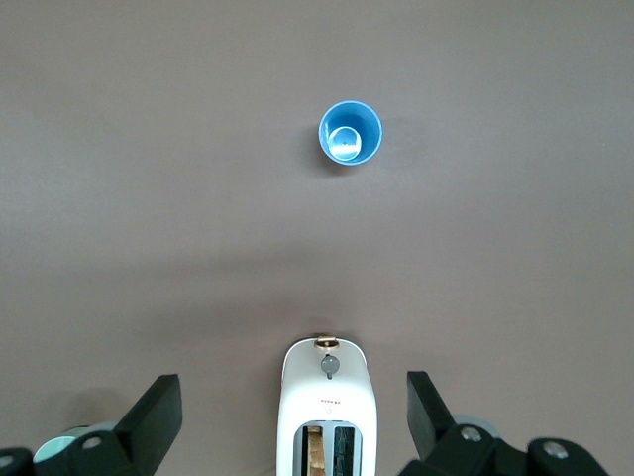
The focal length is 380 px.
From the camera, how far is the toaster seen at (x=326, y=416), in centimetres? 49.0
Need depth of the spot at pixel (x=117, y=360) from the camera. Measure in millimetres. 653
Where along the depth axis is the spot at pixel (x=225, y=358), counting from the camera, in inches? 25.7
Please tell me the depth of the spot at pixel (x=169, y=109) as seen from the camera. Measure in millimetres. 602
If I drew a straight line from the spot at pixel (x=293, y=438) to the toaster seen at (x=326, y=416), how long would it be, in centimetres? 5.5
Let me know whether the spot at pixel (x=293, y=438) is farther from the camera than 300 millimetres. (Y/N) Y
